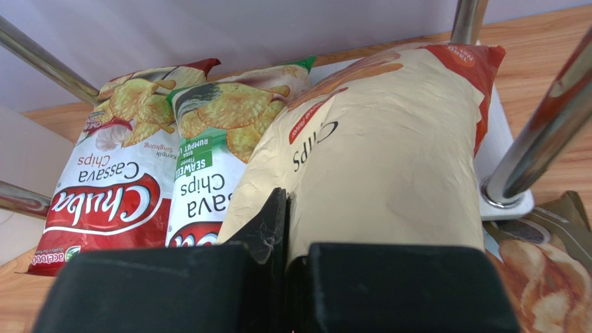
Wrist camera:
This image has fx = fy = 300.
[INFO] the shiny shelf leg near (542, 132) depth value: 16.0 cm
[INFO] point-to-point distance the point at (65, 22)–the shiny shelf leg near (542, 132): 58.6 cm
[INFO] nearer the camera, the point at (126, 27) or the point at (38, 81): the point at (126, 27)
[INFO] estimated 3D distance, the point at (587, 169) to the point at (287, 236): 35.5 cm
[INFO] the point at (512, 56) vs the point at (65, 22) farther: the point at (65, 22)
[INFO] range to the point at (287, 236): 9.2 cm
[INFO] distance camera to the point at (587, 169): 29.1 cm
